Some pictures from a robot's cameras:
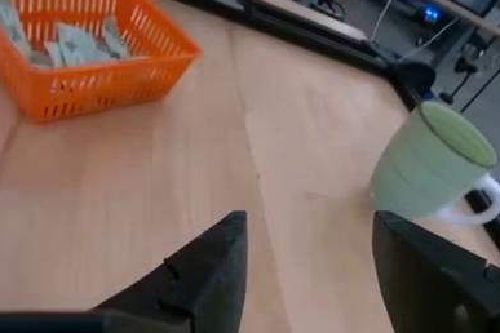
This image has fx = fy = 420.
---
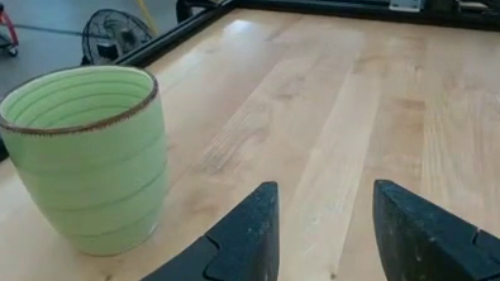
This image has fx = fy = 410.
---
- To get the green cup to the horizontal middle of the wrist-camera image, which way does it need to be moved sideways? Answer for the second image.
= right
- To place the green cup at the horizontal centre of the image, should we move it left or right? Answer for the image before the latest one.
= left
